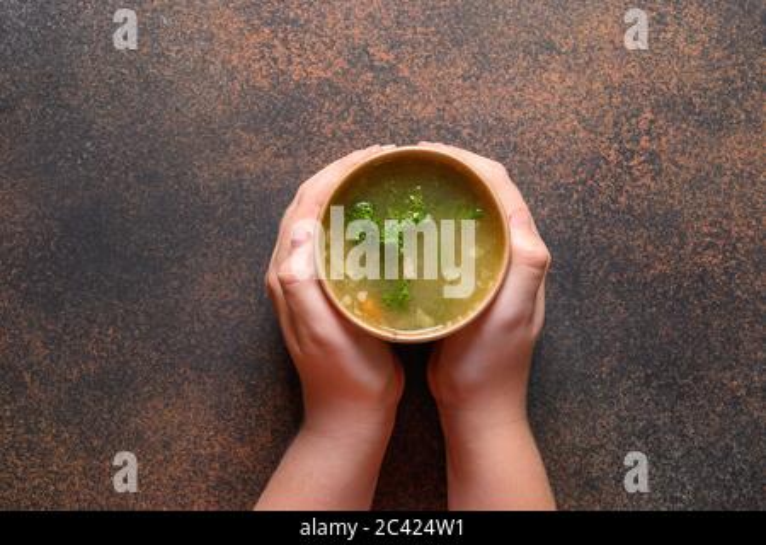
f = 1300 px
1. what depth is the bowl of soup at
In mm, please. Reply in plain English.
The depth of the bowl of soup is 738 mm.
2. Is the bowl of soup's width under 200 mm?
yes
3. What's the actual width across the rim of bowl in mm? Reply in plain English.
The real width of the rim of bowl is roughly 109 mm.
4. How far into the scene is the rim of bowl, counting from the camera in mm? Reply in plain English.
The z-distance from the camera to the rim of bowl is 725 mm.
